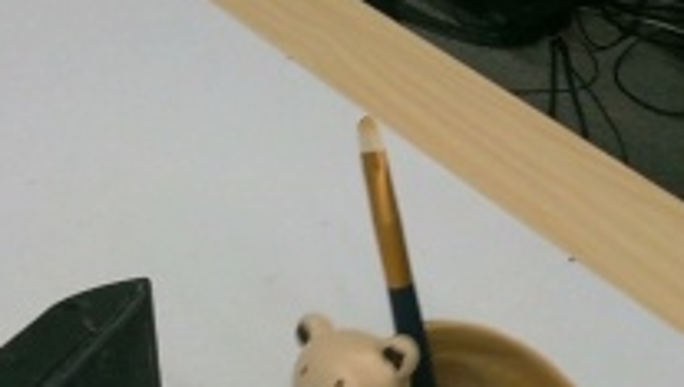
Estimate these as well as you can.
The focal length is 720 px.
Kindly provide the distance between the pencil at (408, 319) and the spot at (679, 355). Answer in m. Just the number.

0.162

Kindly provide the distance between the spot at (348, 120) and the spot at (239, 100). Answer in m. Just the number.

0.059

Kindly provide the distance between the spot at (348, 322) and the spot at (153, 157). Answer in m. Just the number.

0.133

